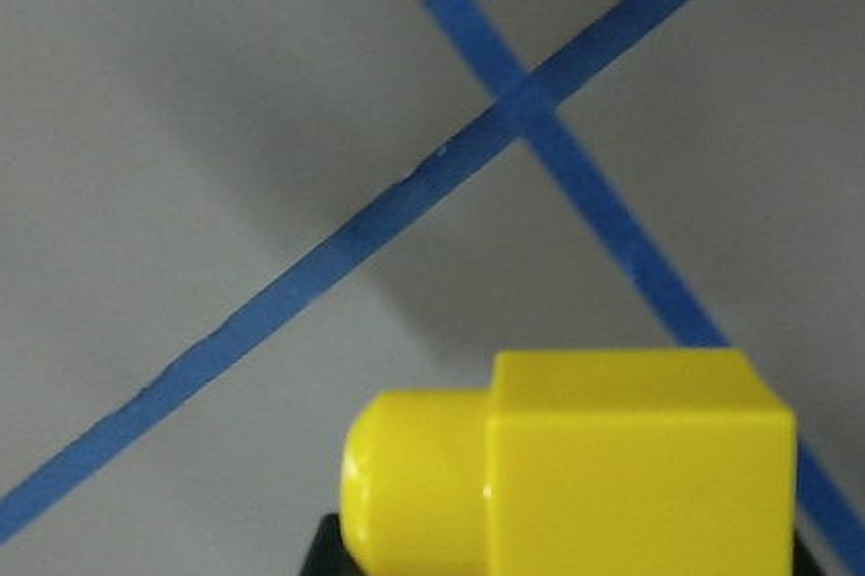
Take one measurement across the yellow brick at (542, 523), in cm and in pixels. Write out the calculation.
Real size ≈ 6.3 cm
Edges: (341, 523), (793, 523)
Size in pixels = 793 - 341 = 452 px
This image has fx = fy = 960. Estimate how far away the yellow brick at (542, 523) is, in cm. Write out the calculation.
Depth = focal length × real size / size in pixels = 960 × 6.3 / 452 = 13.4 cm
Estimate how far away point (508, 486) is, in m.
0.130
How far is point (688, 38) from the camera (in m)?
0.222
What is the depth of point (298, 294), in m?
0.237
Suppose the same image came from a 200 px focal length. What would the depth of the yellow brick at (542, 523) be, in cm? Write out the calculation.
Depth = focal length × real size / size in pixels = 200 × 6.3 / 452 = 2.8 cm
